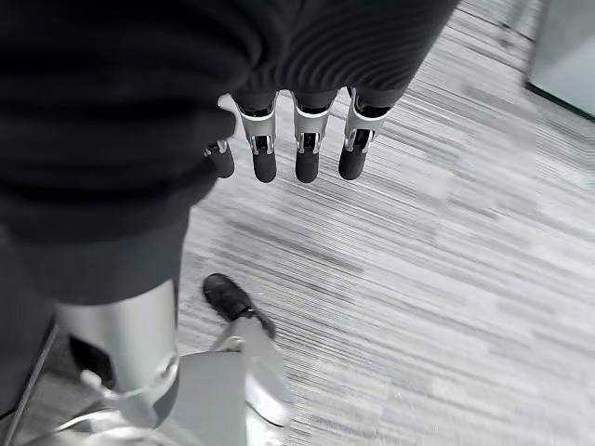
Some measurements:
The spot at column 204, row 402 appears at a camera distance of 25 centimeters.
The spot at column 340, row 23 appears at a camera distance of 6 centimeters.
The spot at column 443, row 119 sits 68 centimeters from the camera.
